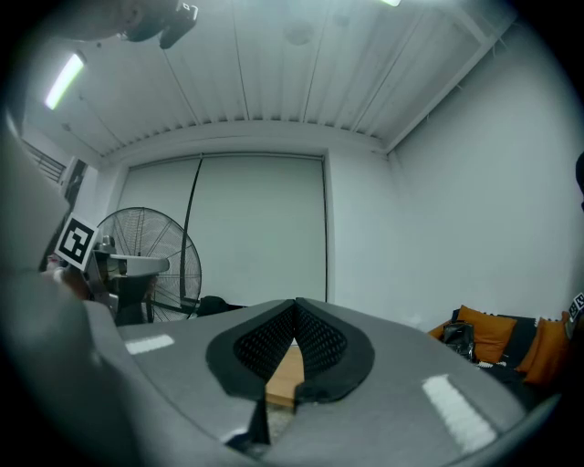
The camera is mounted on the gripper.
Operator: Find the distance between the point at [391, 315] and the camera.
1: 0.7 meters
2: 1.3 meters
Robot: 2
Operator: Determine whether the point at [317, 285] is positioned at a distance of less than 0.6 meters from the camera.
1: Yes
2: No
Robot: 2
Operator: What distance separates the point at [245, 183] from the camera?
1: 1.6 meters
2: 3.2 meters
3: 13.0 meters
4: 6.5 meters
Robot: 1
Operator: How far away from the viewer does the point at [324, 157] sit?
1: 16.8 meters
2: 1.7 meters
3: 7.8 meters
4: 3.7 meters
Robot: 2
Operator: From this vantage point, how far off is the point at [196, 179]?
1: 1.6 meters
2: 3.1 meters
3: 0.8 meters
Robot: 1
